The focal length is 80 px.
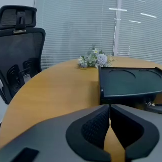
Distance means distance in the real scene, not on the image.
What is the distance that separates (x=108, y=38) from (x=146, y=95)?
72.8 cm

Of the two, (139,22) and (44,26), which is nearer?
(139,22)

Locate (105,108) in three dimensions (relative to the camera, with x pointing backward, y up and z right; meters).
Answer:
(-0.096, -0.037, 0.030)

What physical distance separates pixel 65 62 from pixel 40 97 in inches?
13.10

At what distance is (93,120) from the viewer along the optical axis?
77 mm

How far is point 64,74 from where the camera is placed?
0.371 meters

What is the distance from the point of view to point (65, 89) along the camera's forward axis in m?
0.269

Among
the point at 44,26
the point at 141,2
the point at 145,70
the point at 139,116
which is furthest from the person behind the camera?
the point at 44,26

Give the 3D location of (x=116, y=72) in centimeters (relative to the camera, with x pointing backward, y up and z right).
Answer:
(-20.0, 2.3, 9.9)

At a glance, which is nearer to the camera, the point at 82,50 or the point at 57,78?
the point at 57,78

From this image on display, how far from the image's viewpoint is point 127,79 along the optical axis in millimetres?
162

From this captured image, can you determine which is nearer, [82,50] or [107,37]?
[107,37]

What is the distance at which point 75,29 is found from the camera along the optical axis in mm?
714

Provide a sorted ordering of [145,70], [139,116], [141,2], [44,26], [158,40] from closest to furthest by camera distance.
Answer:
[139,116] < [145,70] < [141,2] < [158,40] < [44,26]

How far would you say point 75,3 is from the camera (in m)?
0.567

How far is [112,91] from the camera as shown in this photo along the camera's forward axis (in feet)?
0.436

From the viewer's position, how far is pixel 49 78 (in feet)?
1.146

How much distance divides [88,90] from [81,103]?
0.059 m

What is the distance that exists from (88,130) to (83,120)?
1.1 cm

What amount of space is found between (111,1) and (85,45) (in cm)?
52.6

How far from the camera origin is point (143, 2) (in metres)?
0.319

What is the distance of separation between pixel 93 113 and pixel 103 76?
0.121 meters

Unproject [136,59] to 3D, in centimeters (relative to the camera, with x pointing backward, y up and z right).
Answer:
(-54.3, 19.3, 49.8)
